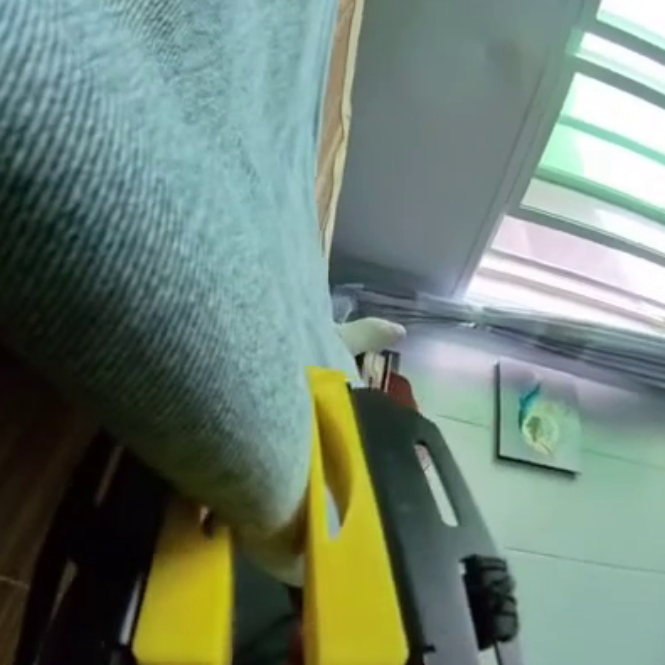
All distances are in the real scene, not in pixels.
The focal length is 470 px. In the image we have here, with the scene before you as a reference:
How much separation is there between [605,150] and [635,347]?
0.948 metres

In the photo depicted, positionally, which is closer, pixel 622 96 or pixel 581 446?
pixel 622 96

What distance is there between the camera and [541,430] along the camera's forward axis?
212.7 centimetres

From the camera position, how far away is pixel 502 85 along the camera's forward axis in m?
1.404

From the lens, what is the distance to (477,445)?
205.5cm

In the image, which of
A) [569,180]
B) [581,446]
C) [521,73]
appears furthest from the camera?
[581,446]

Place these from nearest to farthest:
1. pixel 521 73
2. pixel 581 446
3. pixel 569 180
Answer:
pixel 521 73
pixel 569 180
pixel 581 446

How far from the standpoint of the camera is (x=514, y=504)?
190.4 cm

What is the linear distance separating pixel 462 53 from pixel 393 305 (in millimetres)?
1097

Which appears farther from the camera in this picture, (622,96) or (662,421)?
(662,421)

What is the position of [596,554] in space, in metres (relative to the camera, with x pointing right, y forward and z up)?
(1.194, 1.791, -0.930)

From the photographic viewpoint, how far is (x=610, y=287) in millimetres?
2192

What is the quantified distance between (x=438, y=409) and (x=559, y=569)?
34.90 inches

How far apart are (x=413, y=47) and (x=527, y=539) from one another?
1.870 metres

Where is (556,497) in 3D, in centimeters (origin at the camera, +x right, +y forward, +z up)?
(102.2, 194.3, -70.6)

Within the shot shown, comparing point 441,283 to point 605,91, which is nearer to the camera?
point 605,91

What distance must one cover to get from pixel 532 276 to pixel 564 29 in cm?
122.2

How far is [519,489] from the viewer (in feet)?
6.388

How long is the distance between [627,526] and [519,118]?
1786mm

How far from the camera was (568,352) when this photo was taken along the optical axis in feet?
7.242

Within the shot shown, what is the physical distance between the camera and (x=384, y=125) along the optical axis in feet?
5.130

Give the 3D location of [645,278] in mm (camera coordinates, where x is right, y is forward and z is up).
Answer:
(1541, 2089, 290)

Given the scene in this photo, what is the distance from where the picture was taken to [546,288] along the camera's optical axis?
225.5 cm
